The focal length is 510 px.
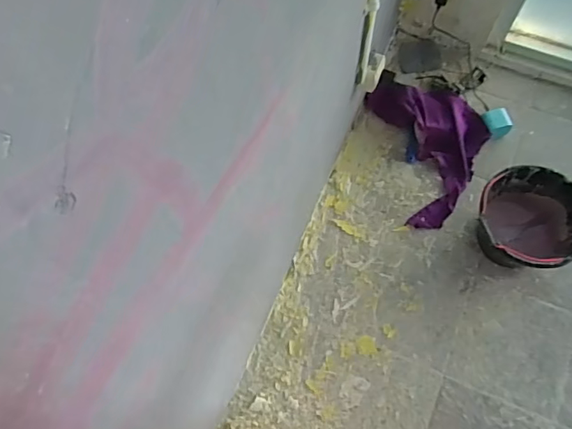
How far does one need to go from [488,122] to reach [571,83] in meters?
0.353

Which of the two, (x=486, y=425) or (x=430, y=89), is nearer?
(x=486, y=425)

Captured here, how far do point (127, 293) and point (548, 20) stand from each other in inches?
61.31

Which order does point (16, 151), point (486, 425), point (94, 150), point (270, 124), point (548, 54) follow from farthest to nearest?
1. point (548, 54)
2. point (486, 425)
3. point (270, 124)
4. point (94, 150)
5. point (16, 151)

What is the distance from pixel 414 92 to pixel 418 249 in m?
0.503

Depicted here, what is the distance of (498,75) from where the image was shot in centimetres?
162.5

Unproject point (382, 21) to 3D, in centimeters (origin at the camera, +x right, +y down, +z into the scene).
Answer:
(28.5, -57.4, 150.8)

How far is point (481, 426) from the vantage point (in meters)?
1.356

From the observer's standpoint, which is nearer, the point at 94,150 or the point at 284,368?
the point at 94,150

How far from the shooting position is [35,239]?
34.7 centimetres

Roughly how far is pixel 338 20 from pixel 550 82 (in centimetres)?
106.6

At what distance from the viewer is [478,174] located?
5.279 ft

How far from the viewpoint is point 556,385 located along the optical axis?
1380 mm

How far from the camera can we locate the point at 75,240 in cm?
38.8

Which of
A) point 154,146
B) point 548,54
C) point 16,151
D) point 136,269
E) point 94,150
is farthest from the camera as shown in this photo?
point 548,54

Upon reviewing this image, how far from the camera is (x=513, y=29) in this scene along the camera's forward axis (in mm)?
1613

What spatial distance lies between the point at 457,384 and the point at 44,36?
137.8 centimetres

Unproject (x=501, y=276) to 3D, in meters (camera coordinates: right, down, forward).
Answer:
(0.621, 0.180, 1.468)

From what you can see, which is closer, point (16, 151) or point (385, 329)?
point (16, 151)

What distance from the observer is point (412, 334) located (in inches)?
56.33

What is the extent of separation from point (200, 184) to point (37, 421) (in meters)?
0.279

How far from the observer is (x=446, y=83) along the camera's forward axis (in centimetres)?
159.9

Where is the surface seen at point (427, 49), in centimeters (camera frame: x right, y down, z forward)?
(48.4, -56.5, 173.9)
